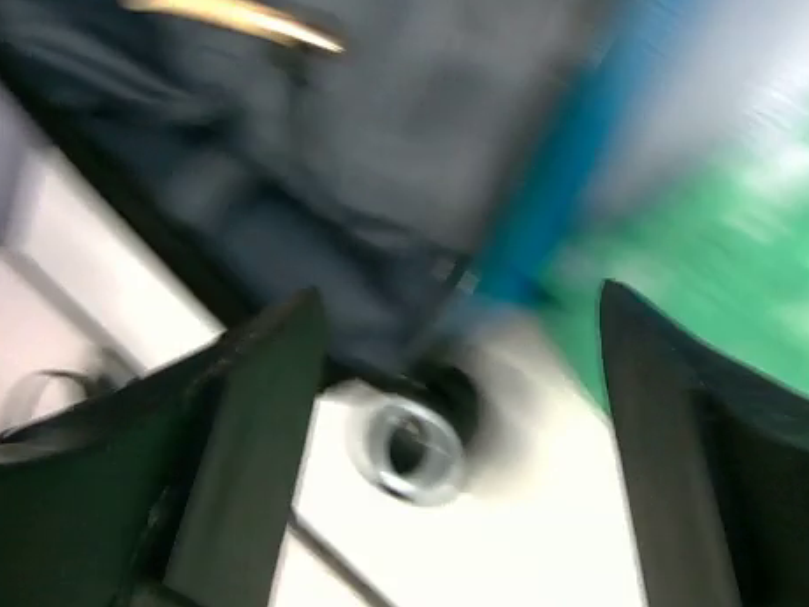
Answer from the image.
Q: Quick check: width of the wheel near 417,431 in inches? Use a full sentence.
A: Measured across, the wheel near 417,431 comes to 2.0 in.
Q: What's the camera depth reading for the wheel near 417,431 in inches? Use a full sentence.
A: The range from the camera to the wheel near 417,431 is 12.6 in.
